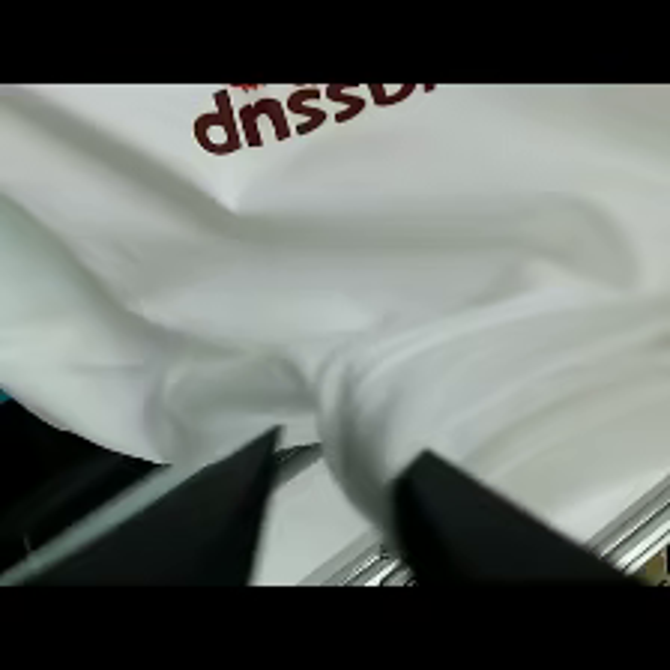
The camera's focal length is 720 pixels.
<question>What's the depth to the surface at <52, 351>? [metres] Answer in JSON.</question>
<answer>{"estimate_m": 0.277}</answer>
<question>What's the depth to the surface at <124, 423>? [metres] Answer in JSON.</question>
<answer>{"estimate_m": 0.302}</answer>
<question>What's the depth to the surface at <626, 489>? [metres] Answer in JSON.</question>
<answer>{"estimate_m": 0.470}</answer>
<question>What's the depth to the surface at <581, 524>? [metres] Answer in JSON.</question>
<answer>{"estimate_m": 0.464}</answer>
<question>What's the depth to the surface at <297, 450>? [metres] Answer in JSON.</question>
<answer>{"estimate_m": 0.363}</answer>
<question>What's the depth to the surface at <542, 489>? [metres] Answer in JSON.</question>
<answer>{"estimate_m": 0.424}</answer>
